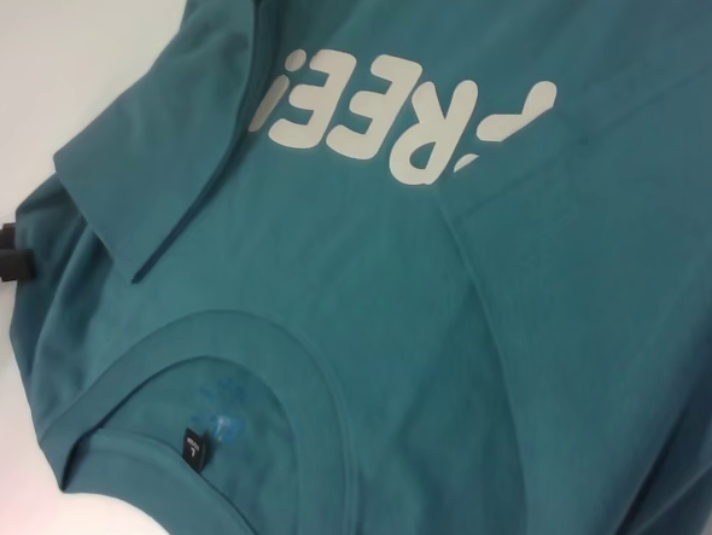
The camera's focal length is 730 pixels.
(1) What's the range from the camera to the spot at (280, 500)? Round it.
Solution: roughly 30 centimeters
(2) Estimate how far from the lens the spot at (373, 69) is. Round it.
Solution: roughly 36 centimeters
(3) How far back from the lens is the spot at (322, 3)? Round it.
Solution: roughly 41 centimeters
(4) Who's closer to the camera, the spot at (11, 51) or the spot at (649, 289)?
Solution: the spot at (649, 289)
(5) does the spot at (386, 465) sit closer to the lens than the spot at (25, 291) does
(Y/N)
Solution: Y
